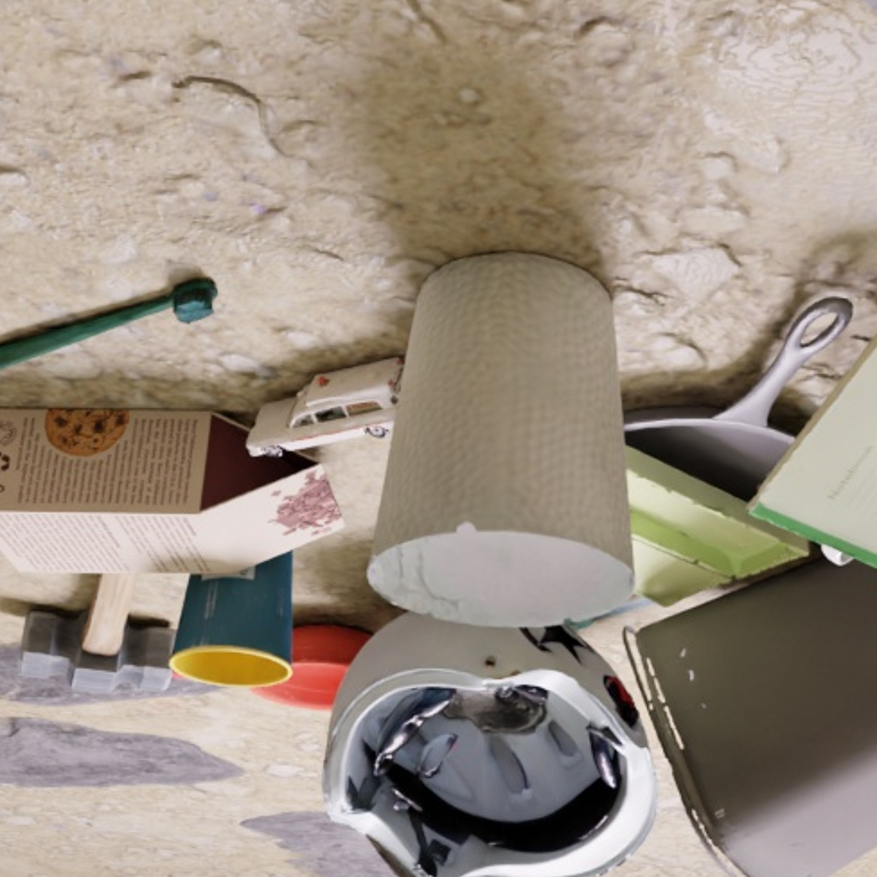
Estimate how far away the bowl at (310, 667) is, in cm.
136.7
